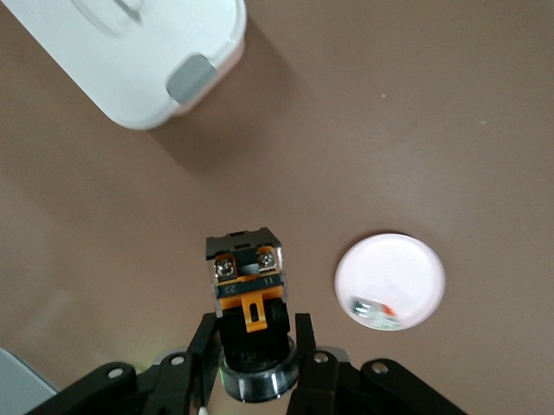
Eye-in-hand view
- camera-nearest of the switch at x=245, y=276 and the pink plate at x=394, y=264: The switch
- camera-nearest of point x=183, y=71 and point x=130, y=191: Point x=183, y=71
- camera-nearest of point x=250, y=322 and point x=60, y=338: Point x=250, y=322
- point x=409, y=240 distance from lens: 58.7 centimeters
- point x=8, y=163 depth value: 64.4 centimeters
- point x=198, y=297 depth: 65.9 centimeters
- direct distance the switch at x=245, y=276–the pink plate at x=394, y=264: 52.5 centimeters
